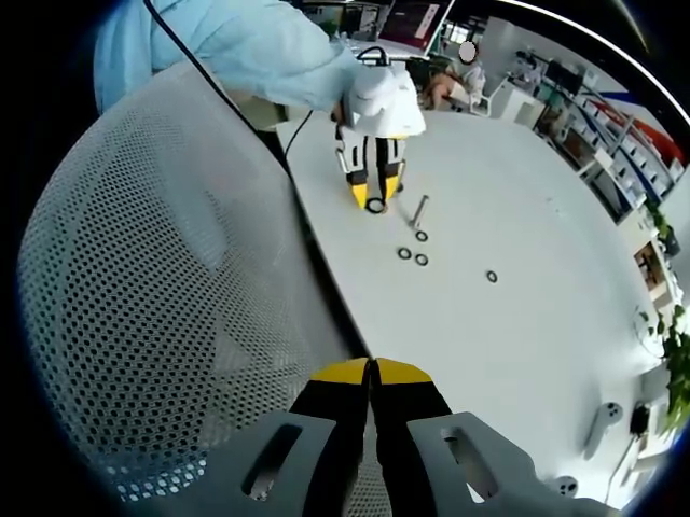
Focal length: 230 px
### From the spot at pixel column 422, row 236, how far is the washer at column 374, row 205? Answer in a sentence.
The distance separating the spot at pixel column 422, row 236 and the washer at column 374, row 205 is roughly 88 millimeters.

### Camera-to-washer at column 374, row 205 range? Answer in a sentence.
From the viewpoint of this photo, the washer at column 374, row 205 is 347 millimeters away.

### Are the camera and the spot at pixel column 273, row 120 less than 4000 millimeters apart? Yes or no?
yes

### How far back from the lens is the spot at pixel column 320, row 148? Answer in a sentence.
From where the picture was taken, the spot at pixel column 320, row 148 is about 419 millimeters away.

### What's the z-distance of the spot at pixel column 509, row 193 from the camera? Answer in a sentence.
The range from the camera to the spot at pixel column 509, row 193 is 416 millimeters.

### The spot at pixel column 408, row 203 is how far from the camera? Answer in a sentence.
The spot at pixel column 408, row 203 appears at a camera distance of 356 millimeters.

